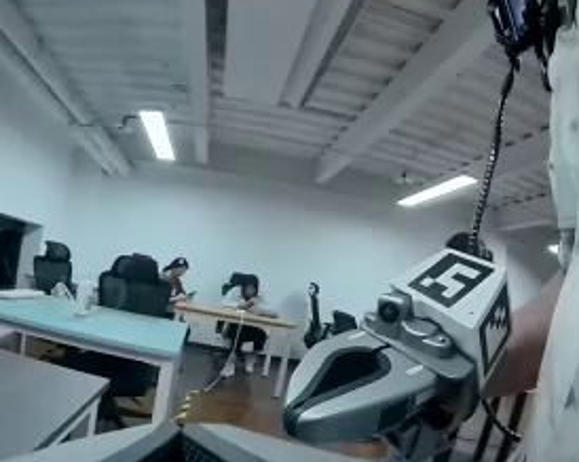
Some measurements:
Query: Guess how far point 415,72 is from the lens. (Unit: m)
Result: 2.35 m
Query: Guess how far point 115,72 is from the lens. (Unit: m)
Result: 2.59 m
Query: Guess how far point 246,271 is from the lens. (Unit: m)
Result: 4.18 m
